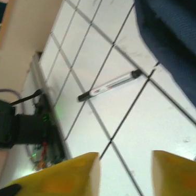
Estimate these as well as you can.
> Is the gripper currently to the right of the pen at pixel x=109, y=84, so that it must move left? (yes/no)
yes
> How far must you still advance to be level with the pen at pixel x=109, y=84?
201 millimeters
